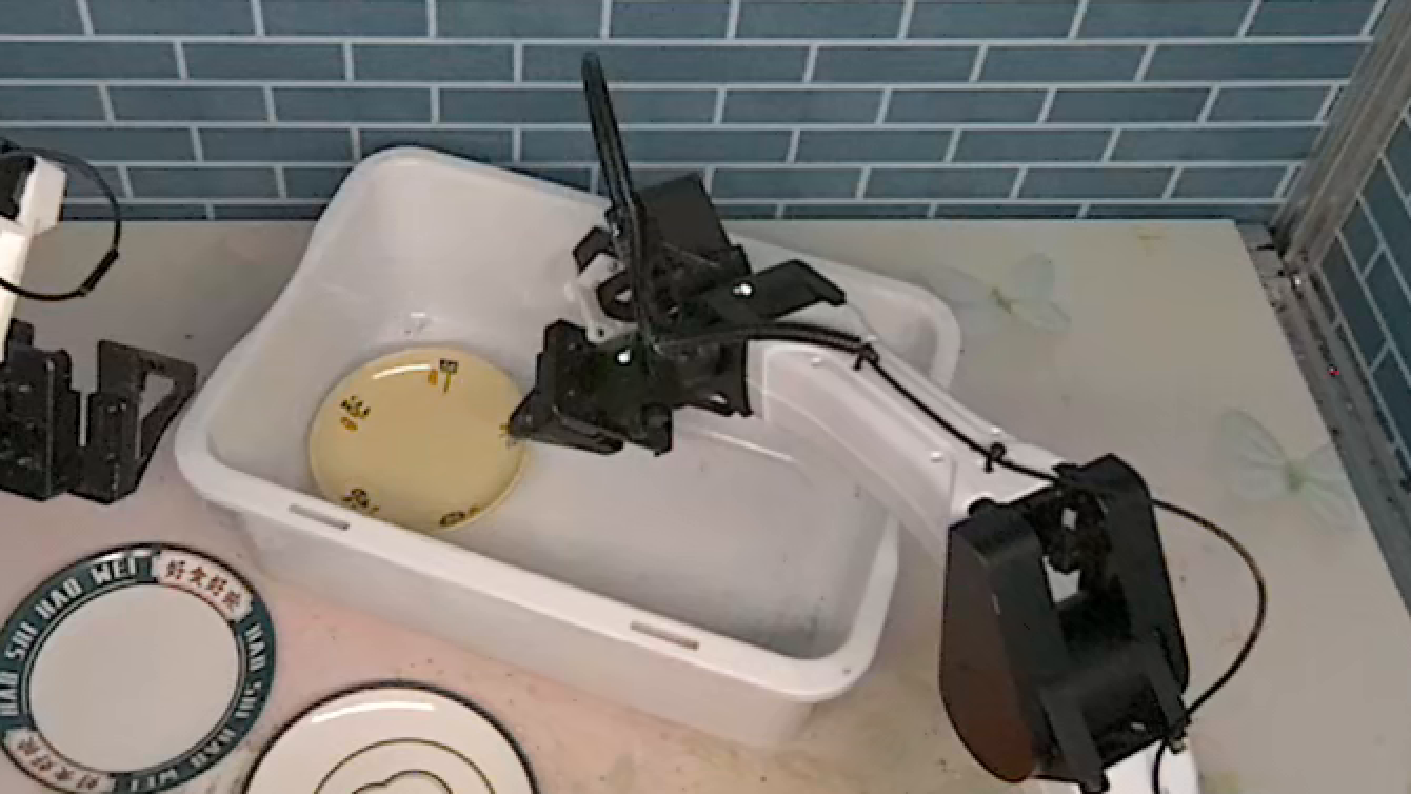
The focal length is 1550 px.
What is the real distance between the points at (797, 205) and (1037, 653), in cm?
65.5
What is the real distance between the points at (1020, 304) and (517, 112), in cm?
41.7
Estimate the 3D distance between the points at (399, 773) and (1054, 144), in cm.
70.9
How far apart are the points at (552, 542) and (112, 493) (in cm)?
45.3
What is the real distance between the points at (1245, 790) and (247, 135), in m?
0.82
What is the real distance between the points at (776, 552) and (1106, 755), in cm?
36.4
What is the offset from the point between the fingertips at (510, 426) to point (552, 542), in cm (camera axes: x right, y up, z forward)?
2.9, -7.9, 0.3
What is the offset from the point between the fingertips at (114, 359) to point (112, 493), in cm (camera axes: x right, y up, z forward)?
2.2, -5.8, -8.8
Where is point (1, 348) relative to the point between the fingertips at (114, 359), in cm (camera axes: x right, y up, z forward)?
-2.0, 0.3, -10.6
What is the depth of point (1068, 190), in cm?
124.8
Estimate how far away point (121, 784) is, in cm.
92.3
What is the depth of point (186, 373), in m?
0.71
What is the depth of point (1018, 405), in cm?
114.6
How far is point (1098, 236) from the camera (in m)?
1.25
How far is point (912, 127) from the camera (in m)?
1.20
